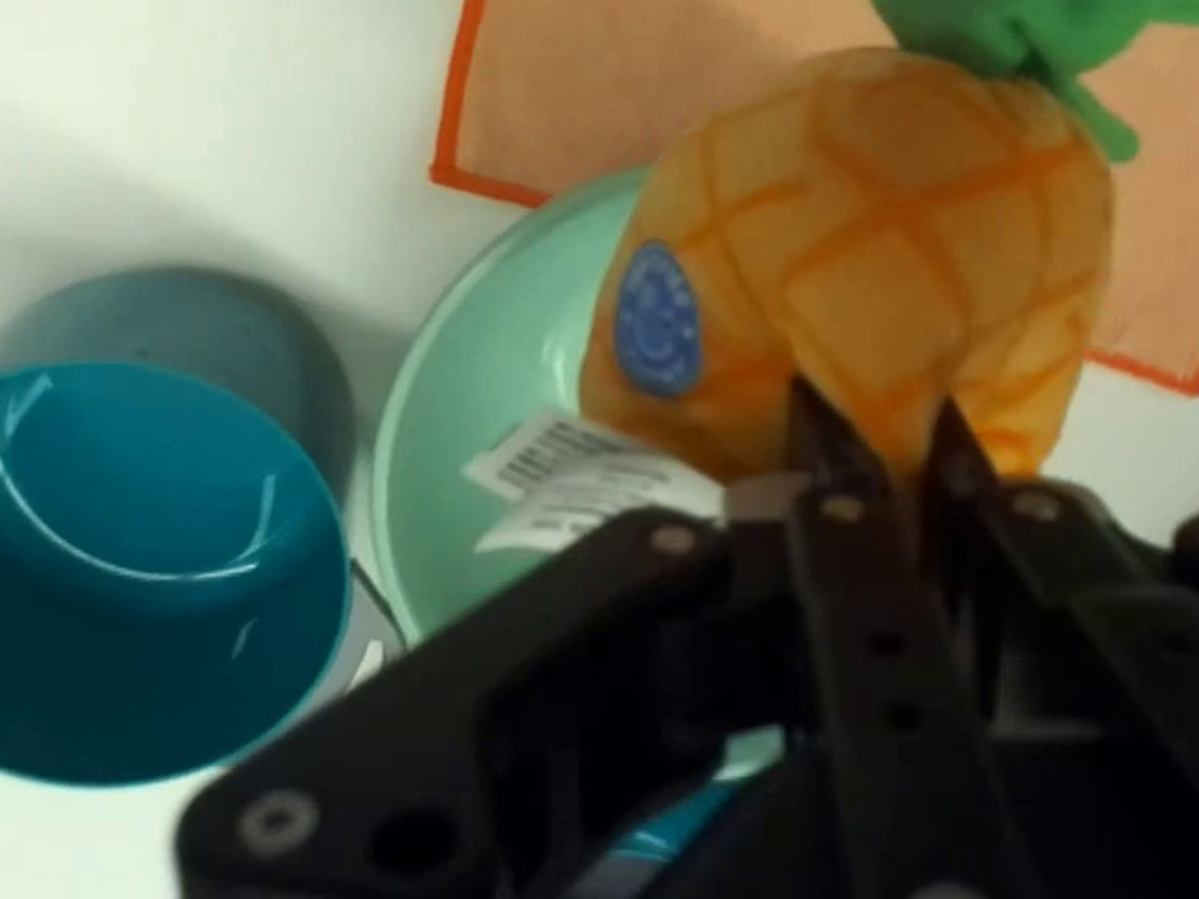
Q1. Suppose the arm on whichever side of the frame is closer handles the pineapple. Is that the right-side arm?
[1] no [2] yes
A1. [2]

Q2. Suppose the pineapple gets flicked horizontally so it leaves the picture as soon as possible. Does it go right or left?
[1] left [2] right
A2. [2]

